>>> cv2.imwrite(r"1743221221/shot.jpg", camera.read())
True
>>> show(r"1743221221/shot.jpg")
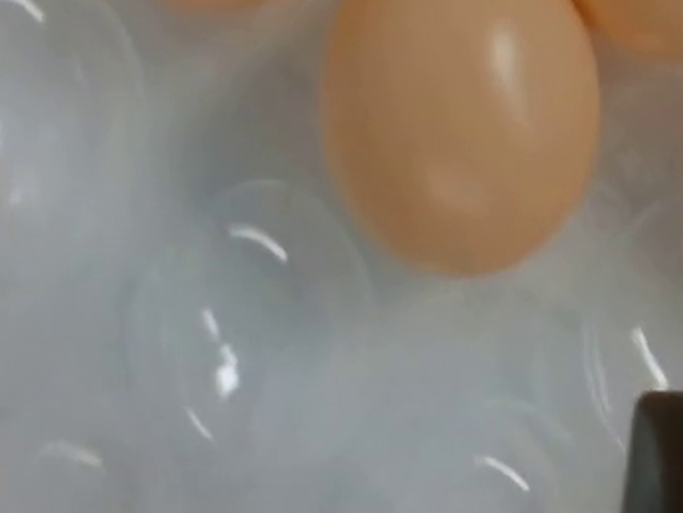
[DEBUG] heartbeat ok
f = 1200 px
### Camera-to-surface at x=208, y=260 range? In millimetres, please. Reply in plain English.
That's 226mm.

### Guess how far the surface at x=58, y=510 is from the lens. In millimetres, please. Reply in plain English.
The depth is 235mm.

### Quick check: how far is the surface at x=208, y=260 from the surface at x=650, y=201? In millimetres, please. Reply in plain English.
About 82mm.

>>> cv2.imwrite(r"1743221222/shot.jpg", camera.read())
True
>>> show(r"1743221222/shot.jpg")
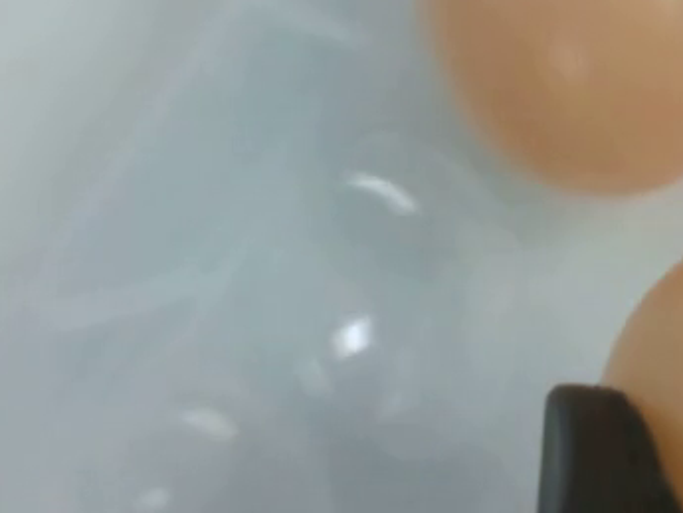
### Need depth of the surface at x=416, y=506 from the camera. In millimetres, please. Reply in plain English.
It's 208mm away.

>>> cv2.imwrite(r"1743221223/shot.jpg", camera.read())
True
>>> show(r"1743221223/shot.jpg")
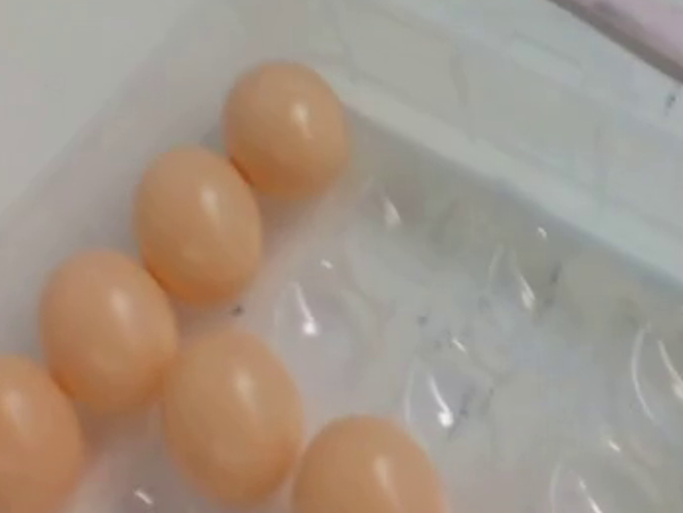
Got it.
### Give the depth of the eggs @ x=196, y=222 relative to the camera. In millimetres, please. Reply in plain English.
The eggs @ x=196, y=222 sit about 401mm away.

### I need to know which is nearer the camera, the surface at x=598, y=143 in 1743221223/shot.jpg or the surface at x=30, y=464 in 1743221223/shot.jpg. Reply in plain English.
The surface at x=30, y=464 in 1743221223/shot.jpg is closest.

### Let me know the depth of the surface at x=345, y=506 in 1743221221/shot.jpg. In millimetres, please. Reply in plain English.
About 228mm.

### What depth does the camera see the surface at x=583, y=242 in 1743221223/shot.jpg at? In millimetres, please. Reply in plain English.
Close to 411mm.

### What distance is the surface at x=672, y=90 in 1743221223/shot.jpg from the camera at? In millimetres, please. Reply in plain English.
The camera is 432mm from the surface at x=672, y=90 in 1743221223/shot.jpg.

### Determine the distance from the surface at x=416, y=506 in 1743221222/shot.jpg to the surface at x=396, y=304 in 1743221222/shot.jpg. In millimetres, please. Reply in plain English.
roughly 35mm

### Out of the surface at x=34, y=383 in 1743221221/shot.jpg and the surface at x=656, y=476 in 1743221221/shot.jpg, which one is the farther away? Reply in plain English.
I think the surface at x=34, y=383 in 1743221221/shot.jpg.

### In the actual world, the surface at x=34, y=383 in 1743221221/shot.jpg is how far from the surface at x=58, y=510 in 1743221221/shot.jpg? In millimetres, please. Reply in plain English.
~25mm

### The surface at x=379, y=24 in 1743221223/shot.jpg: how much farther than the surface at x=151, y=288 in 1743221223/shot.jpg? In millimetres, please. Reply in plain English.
The surface at x=379, y=24 in 1743221223/shot.jpg is farther by 65mm.

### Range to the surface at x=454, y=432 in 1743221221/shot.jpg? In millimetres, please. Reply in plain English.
That's 224mm.

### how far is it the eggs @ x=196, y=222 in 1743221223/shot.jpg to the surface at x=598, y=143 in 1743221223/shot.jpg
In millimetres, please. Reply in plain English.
approx 145mm

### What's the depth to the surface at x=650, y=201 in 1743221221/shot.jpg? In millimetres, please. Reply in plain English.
Close to 214mm.

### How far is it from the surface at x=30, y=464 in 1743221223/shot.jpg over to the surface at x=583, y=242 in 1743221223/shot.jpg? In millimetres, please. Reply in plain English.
Close to 193mm.

